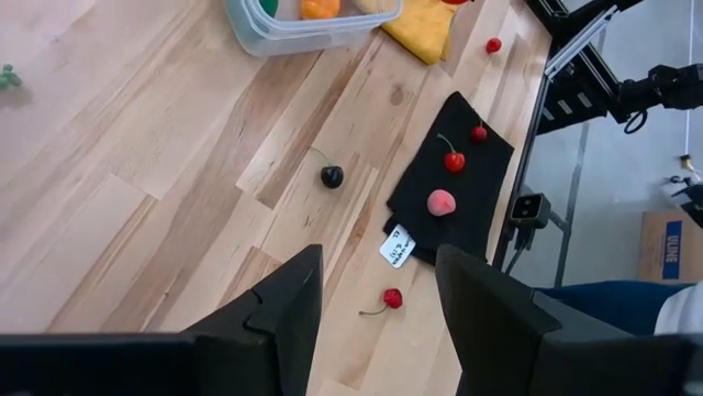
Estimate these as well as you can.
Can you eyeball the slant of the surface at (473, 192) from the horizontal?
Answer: roughly 8°
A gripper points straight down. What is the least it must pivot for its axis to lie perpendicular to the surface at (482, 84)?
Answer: roughly 0°
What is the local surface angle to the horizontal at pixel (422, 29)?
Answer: roughly 9°
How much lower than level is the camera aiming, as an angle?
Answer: roughly 57°
